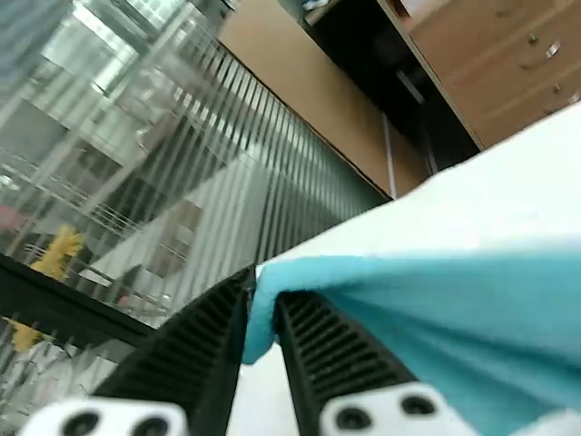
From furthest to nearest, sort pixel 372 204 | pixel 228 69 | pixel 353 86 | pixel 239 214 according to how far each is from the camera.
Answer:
pixel 353 86 > pixel 372 204 > pixel 228 69 > pixel 239 214

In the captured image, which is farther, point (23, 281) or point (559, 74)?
point (559, 74)

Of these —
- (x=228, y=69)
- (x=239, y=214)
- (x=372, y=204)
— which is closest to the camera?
(x=239, y=214)

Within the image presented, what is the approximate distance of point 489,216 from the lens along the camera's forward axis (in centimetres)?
49.7

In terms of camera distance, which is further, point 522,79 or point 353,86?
point 353,86

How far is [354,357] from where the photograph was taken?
0.306ft

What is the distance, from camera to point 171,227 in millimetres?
772

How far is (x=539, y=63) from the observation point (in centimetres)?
117.6

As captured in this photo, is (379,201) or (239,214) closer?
(239,214)

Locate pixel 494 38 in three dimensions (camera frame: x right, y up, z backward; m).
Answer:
(0.576, 0.506, -1.161)

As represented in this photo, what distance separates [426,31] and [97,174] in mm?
1002

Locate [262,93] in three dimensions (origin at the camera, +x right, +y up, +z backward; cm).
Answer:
(-8.2, 37.7, -123.7)

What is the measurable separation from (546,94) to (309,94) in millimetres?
735

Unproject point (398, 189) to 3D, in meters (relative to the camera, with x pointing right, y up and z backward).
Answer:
(0.408, 0.108, -1.548)

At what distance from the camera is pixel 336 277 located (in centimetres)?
12.6

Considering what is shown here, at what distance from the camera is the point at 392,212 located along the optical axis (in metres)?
0.619

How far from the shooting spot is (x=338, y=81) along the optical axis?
1686 millimetres

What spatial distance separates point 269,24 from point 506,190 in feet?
3.938

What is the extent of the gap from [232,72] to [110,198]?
614 millimetres

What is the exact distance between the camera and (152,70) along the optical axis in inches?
37.14

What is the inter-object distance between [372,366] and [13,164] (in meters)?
0.697

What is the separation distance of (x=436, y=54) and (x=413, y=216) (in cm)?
86.9

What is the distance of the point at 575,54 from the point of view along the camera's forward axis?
1.125m
